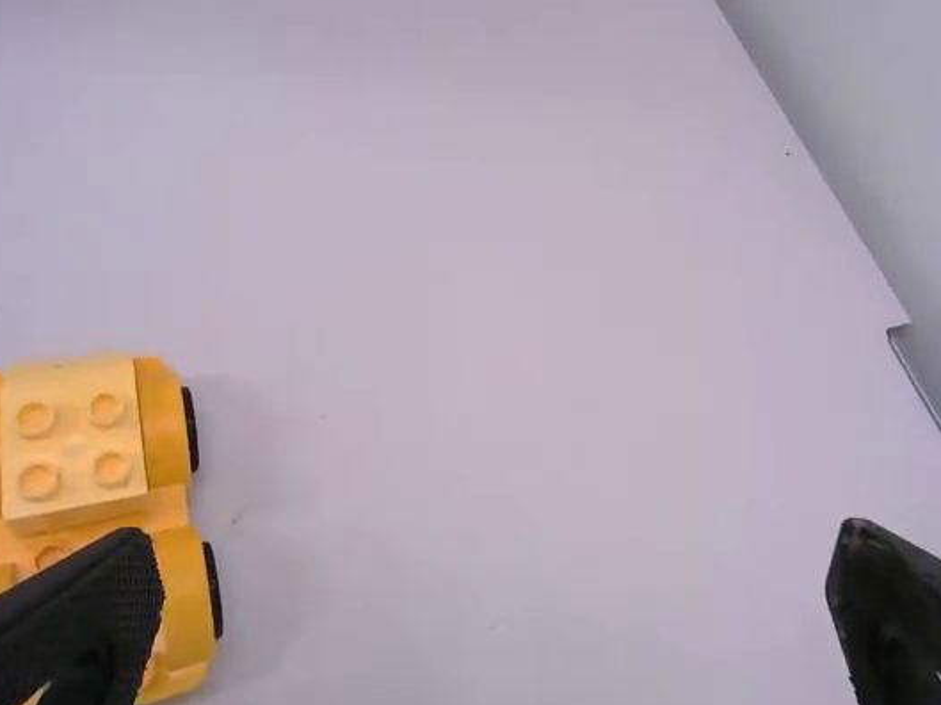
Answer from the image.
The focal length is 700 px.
Moving straight along its axis, the tool tip reaches the level of the car at pixel column 77, row 442 after 7.3 centimetres.
The lateral shift required before the jaws line up with the car at pixel column 77, row 442 is 10.6 centimetres left.
